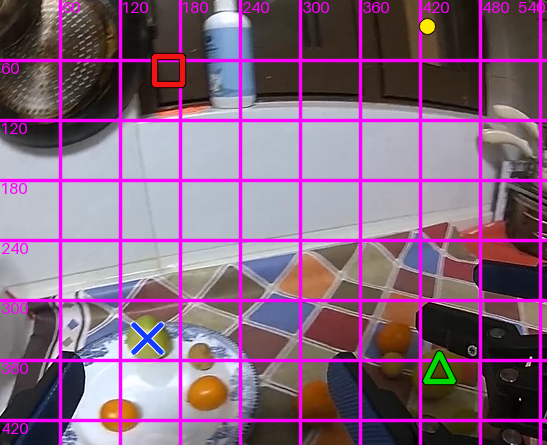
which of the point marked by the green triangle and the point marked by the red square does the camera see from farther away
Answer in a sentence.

When the point marked by the green triangle and the point marked by the red square are compared by camera distance, the farther is the point marked by the red square.

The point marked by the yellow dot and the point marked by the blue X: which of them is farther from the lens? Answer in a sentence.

Out of the point marked by the yellow dot and the point marked by the blue X, the one further from the camera is the point marked by the yellow dot.

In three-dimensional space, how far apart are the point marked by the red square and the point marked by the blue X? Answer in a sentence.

The real-world distance between the point marked by the red square and the point marked by the blue X is approximately 36 centimetres.

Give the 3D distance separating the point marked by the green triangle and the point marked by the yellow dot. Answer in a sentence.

The actual distance between the point marked by the green triangle and the point marked by the yellow dot is close to 62 centimetres.

